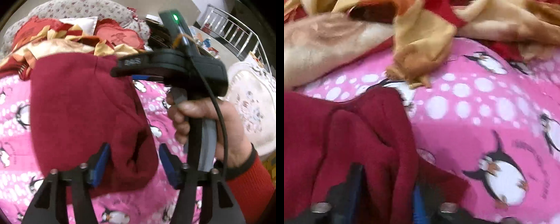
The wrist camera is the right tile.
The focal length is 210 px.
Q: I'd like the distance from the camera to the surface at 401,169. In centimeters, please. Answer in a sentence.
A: Measured from the camera, the surface at 401,169 is 10.3 cm away.
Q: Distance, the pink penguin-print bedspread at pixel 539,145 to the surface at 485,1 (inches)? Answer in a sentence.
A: The vector from the pink penguin-print bedspread at pixel 539,145 to the surface at 485,1 has a length of 8.1 in.
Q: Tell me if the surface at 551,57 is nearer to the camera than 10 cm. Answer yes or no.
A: no
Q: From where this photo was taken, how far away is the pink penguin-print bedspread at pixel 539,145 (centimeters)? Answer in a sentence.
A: Measured from the camera, the pink penguin-print bedspread at pixel 539,145 is 16.4 cm away.
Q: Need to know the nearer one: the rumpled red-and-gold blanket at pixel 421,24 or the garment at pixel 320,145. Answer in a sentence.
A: Looking at the rumpled red-and-gold blanket at pixel 421,24 and the garment at pixel 320,145, the camera sits closer to the garment.
